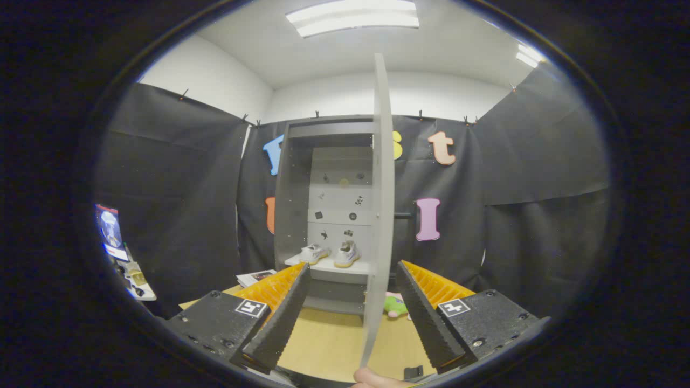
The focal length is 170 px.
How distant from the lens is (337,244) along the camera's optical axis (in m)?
0.818

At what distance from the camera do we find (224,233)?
956 millimetres

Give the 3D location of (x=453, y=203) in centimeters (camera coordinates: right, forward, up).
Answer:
(68.7, 101.3, -5.9)

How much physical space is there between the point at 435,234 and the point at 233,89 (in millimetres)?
2348

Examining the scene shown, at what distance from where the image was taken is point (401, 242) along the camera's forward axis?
1080 mm

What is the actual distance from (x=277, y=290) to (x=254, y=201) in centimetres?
119.1

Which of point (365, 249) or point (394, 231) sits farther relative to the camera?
point (394, 231)

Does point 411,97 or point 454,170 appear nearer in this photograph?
point 454,170

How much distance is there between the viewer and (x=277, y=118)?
1652 millimetres

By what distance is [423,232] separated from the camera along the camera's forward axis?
1.063m

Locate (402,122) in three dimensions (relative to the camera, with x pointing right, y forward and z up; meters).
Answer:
(0.388, 1.127, 0.621)

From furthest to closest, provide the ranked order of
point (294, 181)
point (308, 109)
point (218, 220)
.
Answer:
point (308, 109) → point (218, 220) → point (294, 181)

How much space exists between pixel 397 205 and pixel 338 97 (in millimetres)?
1392

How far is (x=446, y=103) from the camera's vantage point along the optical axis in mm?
1209

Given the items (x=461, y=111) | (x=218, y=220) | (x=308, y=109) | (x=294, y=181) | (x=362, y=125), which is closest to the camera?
(x=362, y=125)

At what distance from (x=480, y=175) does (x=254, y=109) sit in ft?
7.445

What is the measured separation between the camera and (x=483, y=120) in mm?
773

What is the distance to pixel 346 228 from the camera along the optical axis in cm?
81.9

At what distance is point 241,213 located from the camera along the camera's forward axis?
1.081m

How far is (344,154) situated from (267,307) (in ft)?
2.803

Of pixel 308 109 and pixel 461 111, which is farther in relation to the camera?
pixel 308 109

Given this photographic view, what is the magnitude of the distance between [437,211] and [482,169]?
1.548ft

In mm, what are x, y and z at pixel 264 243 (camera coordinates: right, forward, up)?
(-592, 1053, -373)
